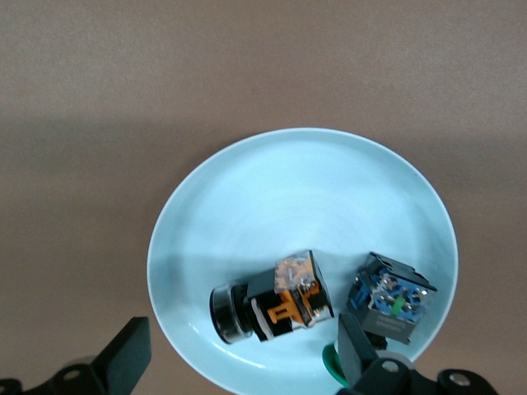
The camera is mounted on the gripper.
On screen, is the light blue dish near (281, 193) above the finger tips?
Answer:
yes
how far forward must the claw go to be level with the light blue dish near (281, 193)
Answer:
approximately 36 mm
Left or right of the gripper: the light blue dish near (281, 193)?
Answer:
right
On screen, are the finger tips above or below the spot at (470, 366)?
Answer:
above
